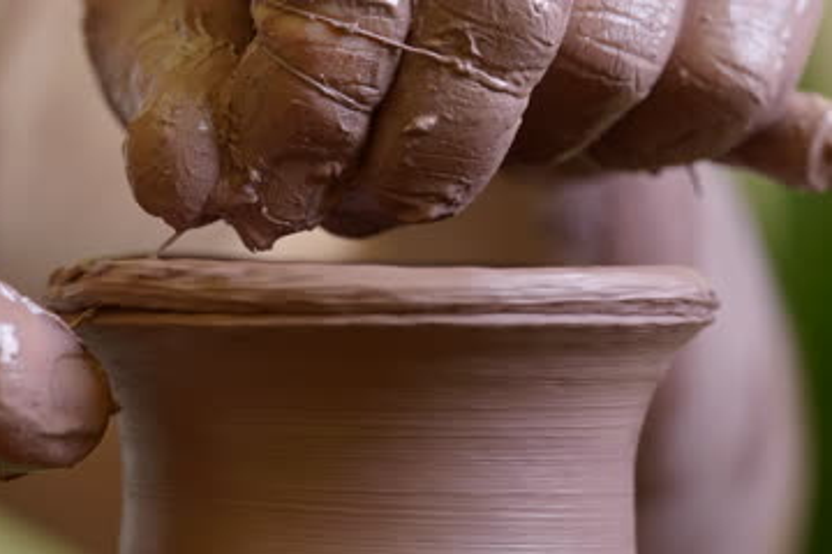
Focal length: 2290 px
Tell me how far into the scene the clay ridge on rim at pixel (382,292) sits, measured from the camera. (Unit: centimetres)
35.9 centimetres

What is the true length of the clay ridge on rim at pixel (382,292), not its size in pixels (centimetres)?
10.5 centimetres

